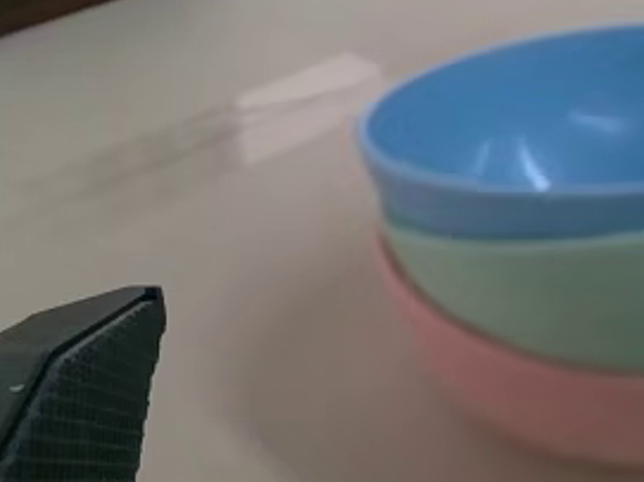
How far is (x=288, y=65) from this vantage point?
0.486 meters

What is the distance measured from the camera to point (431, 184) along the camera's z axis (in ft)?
0.689

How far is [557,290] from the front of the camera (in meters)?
0.197

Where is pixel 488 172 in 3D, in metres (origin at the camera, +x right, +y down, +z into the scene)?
(0.051, -0.021, 0.287)

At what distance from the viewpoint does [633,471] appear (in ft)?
0.779

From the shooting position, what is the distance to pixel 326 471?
0.255 meters

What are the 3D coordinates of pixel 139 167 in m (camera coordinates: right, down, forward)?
(-0.079, -0.032, 0.415)

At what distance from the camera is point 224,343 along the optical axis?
305 mm

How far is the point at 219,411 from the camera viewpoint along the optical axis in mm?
279

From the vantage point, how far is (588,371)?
20.4cm

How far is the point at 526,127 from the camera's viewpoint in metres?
0.292

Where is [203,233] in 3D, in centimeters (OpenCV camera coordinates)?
(-4.5, -0.2, 36.5)
